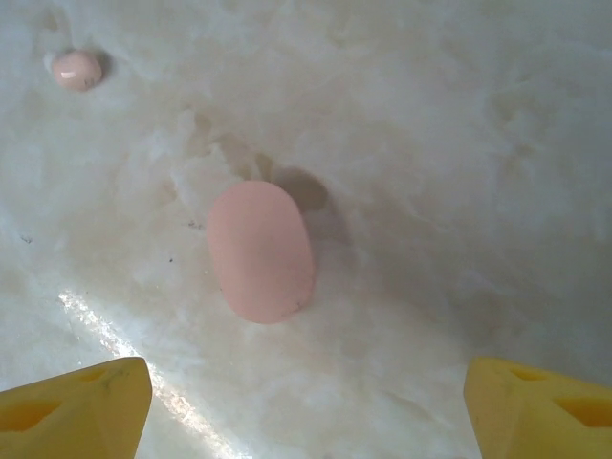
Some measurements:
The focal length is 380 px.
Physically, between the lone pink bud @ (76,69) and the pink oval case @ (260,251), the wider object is the pink oval case.
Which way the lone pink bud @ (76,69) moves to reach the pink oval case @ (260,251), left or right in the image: right.
